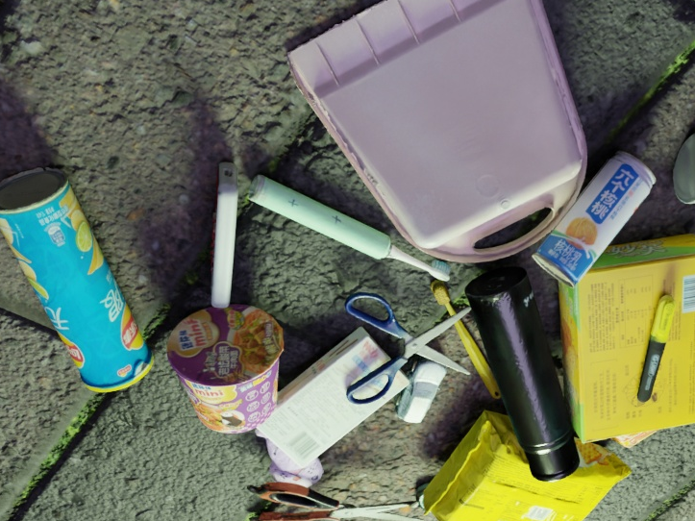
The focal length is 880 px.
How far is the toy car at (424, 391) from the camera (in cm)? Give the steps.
Edges: (434, 361), (406, 422)
Real size: about 7.6 cm
Apparent size = sqrt((434 - 406)^2 + (422 - 361)^2) = 67 px
Depth = focal length * real size / apparent size = 880 * 7.6 / 67 = 99.8 cm
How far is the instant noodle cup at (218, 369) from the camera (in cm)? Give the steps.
Edges: (233, 304), (233, 434)
Real size: about 13.2 cm
Apparent size = 434 - 304 = 130 px
Depth = focal length * real size / apparent size = 880 * 13.2 / 130 = 89.4 cm
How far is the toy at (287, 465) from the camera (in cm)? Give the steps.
Edges: (267, 451), (323, 473)
Real size: about 7.0 cm
Apparent size = sqrt((323 - 267)^2 + (473 - 451)^2) = 60 px
Depth = focal length * real size / apparent size = 880 * 7.0 / 60 = 102.7 cm
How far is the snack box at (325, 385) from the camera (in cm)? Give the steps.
Edges: (272, 443), (386, 352)
Real size: about 16.0 cm
Apparent size = sqrt((386 - 272)^2 + (443 - 352)^2) = 146 px
Depth = focal length * real size / apparent size = 880 * 16.0 / 146 = 96.4 cm
